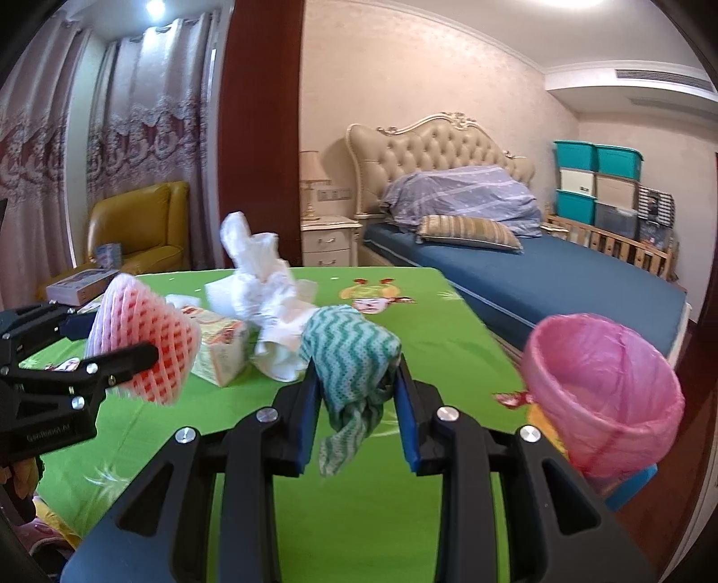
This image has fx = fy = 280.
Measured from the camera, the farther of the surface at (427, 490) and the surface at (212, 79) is the surface at (212, 79).
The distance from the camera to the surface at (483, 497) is 4cm.
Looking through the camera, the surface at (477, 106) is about 208cm away.
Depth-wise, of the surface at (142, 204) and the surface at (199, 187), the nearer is the surface at (142, 204).
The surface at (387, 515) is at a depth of 13cm.
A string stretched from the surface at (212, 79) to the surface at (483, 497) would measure 202cm.
